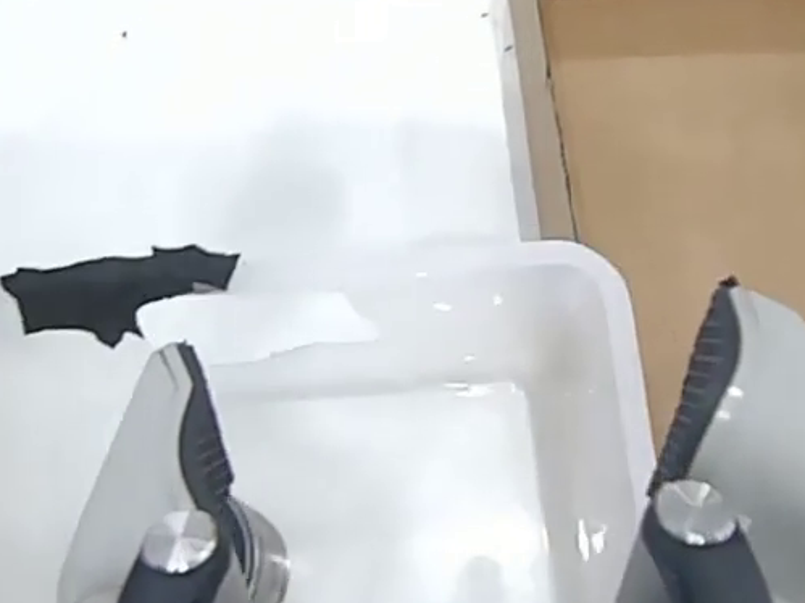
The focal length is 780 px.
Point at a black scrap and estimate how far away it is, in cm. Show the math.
Location: (105, 292)
Edges: (20, 315), (227, 285)
Apparent span = √((227 - 20)² + (315 - 285)²) = 209 px
Actual span ≈ 6.3 cm
Distance = focal length × actual span / apparent span = 780 × 6.3 / 209 = 23.5 cm
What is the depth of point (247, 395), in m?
0.308
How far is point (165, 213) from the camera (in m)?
0.342
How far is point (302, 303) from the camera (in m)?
0.239
